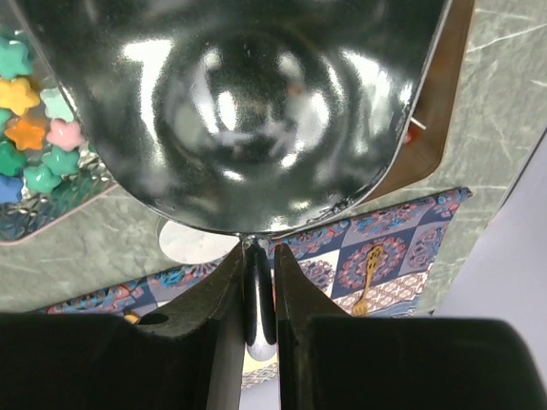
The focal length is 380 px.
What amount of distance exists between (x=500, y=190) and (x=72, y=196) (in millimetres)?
539

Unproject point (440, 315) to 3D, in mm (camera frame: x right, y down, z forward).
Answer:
(339, 224, 754)

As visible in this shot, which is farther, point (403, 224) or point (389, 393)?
point (403, 224)

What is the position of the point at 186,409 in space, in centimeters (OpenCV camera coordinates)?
(-1.2, 2.8, 5.1)

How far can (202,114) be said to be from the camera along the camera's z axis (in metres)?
0.099

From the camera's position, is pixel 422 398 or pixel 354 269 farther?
pixel 354 269

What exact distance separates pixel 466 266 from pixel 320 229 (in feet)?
1.264

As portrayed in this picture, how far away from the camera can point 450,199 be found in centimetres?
47.1

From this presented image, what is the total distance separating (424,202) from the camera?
1.530ft

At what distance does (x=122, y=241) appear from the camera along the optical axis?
13.69 inches

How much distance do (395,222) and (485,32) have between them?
232 millimetres

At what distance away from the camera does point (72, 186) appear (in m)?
0.273

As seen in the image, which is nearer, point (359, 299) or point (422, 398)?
point (422, 398)

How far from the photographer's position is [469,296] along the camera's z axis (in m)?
0.675

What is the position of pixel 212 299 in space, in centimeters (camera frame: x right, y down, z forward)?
(-1.4, 2.2, 8.8)

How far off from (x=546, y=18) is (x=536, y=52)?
1.36 inches

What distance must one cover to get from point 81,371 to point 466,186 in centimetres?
53.6

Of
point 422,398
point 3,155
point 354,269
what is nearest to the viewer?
point 422,398

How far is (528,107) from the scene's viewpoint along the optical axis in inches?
16.88

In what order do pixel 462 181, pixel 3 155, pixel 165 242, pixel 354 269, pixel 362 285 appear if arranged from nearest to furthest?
pixel 3 155 → pixel 165 242 → pixel 462 181 → pixel 354 269 → pixel 362 285

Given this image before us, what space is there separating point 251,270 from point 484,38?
348mm

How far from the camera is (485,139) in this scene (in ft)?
1.440

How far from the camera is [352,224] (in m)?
0.439
